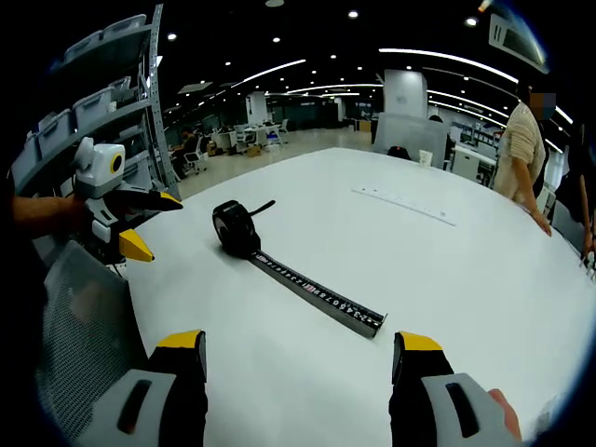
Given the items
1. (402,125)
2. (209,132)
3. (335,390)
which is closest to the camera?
(335,390)

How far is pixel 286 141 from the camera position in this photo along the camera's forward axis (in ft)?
15.678

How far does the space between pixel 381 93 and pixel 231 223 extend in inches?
245.30

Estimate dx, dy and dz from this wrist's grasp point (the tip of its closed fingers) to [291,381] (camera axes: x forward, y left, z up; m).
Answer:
(0.033, 0.014, -0.082)

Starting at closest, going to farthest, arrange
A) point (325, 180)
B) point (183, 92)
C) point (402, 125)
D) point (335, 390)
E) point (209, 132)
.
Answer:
point (335, 390)
point (325, 180)
point (402, 125)
point (183, 92)
point (209, 132)

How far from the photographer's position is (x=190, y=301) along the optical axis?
246 millimetres

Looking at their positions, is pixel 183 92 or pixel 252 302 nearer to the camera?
pixel 252 302

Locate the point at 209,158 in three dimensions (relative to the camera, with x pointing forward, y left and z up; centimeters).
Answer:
(464.8, 246.6, 213.8)

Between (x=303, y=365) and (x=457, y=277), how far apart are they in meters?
0.273

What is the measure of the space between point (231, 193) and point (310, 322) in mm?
484

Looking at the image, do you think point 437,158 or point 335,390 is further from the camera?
point 437,158

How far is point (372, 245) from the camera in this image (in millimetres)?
327

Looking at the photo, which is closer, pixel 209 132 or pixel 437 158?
pixel 437 158

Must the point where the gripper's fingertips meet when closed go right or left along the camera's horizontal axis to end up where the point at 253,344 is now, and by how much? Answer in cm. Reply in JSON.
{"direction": "left", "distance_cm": 5.7}

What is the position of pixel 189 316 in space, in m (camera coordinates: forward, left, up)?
(0.224, 0.153, -0.108)

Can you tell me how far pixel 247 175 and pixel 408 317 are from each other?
0.694 m

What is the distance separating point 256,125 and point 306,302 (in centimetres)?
557.1

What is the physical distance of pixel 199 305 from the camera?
240 millimetres

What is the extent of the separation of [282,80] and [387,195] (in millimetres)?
6227

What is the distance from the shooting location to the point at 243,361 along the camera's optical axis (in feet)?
0.581

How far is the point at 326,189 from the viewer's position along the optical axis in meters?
0.534

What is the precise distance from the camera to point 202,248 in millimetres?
353

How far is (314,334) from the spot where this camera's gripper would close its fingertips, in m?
0.093

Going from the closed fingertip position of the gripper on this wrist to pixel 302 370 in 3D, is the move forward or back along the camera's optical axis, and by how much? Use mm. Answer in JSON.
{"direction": "forward", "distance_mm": 44}

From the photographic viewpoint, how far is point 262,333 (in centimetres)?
20.7

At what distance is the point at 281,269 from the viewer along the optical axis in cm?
28.4

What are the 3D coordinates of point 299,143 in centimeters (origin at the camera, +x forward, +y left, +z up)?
(454.5, 3.7, 234.3)
